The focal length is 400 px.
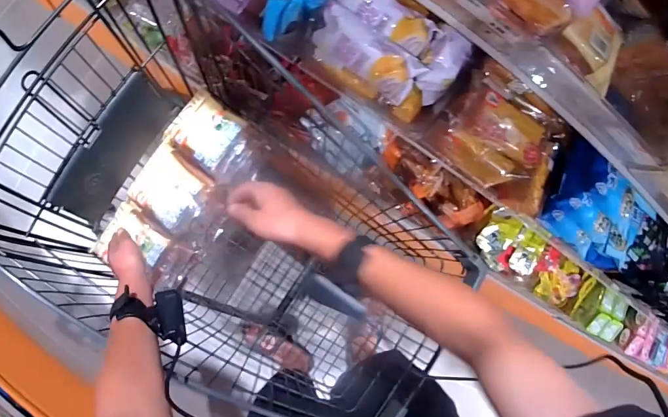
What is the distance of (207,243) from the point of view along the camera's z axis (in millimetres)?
830

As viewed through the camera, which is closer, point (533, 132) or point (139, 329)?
point (139, 329)

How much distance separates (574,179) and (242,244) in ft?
2.25

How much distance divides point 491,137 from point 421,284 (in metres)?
0.30

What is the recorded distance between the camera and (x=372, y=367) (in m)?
0.75

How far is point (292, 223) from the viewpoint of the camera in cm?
46.3

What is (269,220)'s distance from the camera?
477mm

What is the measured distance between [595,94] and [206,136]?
2.141 ft

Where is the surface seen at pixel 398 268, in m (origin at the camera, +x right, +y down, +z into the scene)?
(0.063, 0.060, 0.391)

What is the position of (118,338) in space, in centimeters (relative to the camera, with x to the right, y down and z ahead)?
(-23.7, 15.0, 38.3)

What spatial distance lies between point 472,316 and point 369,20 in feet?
1.50

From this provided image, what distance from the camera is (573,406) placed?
0.23 meters

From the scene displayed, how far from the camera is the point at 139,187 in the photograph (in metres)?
0.70

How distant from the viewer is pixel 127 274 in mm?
483

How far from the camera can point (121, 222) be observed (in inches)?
26.22

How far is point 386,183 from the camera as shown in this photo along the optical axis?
2.825 feet

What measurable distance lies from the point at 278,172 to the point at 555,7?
0.72 m

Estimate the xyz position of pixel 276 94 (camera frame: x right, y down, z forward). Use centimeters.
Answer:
(-12.8, -24.6, 84.6)

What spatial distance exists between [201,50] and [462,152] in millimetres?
556
